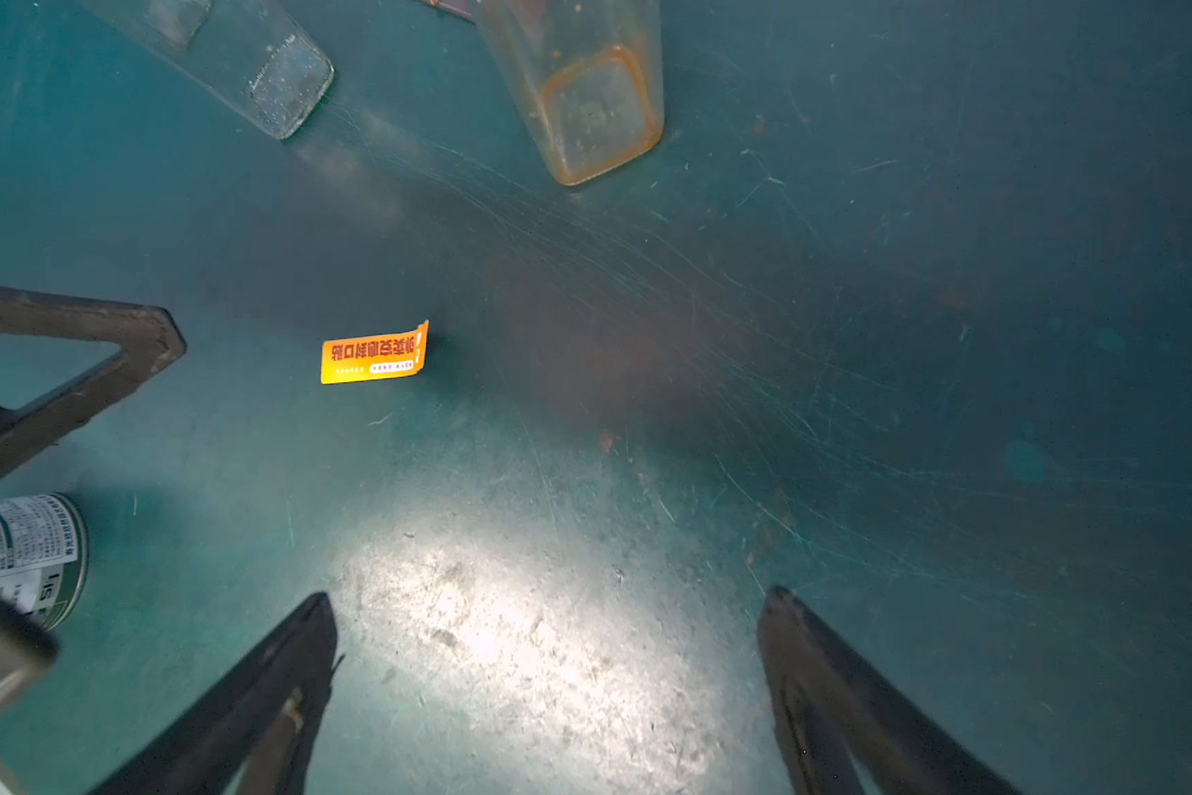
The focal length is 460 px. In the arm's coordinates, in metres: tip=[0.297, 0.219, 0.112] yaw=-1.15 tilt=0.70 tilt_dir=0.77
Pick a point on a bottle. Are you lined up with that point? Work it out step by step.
Bottle: pixel (585, 78)
Spot straight below the gripper: (606, 541)
Gap right in the image ≈ 0.005 m, after correcting for the viewing angle (in raw pixels, the point is left of the landing spot)
Gap up in the image ≈ 0.155 m
Image right, in the arm's axes = (cos(yaw), sin(yaw)) = (cos(-1.15), sin(-1.15)) = (0.408, -0.913)
Image up, in the arm's axes = (-sin(yaw), cos(yaw)) = (0.913, 0.408)
Move = gap right × image right + gap up × image up = 0.005 × (0.408, -0.913) + 0.155 × (0.913, 0.408) = (0.144, 0.059) m
New position = tip + move = (0.297, 0.219) + (0.144, 0.059) = (0.441, 0.278) m
Distance to move = √(0.144² + 0.059²) = 0.156 m
Lined up (within 0.02 m)? 0.156 ≥ 0.02, so no
